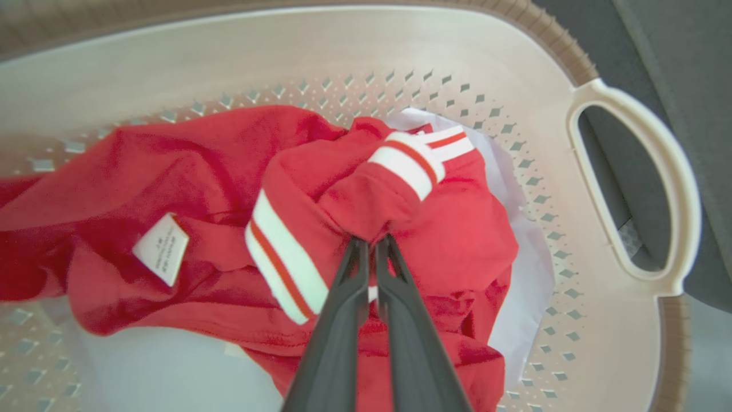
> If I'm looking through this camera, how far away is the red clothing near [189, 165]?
Estimated at 13.7 centimetres.
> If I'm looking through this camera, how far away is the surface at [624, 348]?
Estimated at 14.0 centimetres.
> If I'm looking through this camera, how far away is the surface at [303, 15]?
Estimated at 11.7 centimetres.
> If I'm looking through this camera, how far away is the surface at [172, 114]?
Estimated at 13.7 centimetres.
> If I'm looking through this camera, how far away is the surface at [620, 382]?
Estimated at 13.5 centimetres.
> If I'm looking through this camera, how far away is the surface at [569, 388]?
Estimated at 15.0 centimetres.
